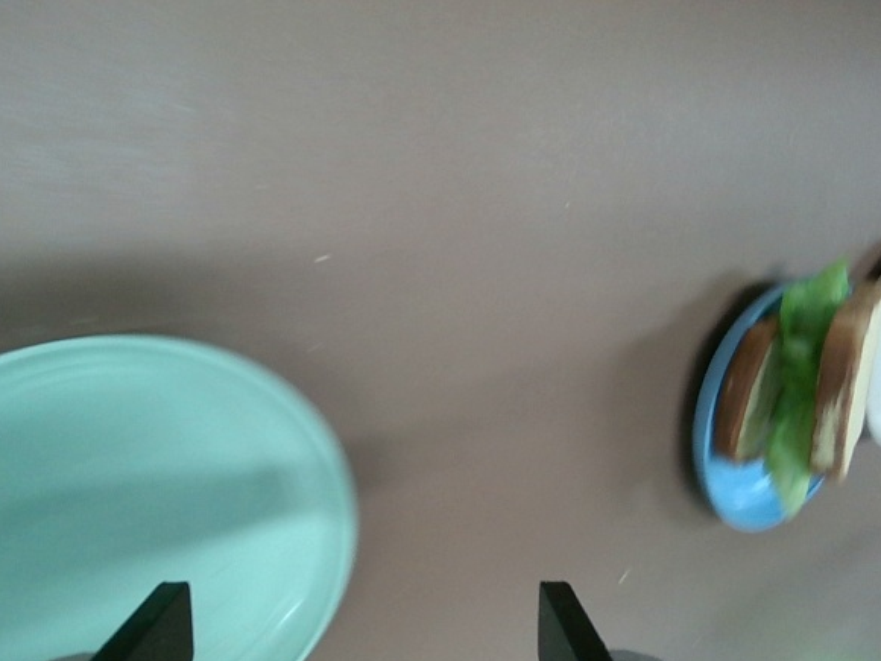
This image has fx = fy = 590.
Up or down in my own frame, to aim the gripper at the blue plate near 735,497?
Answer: Down
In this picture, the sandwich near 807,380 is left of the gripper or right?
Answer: Right
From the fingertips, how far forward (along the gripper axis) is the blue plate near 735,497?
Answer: Approximately 284 mm
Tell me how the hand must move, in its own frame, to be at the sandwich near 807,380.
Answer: Right by 253 mm, up by 40 mm and forward by 193 mm
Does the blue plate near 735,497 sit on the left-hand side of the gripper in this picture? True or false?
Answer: False
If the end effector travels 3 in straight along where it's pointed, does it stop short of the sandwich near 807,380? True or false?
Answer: True
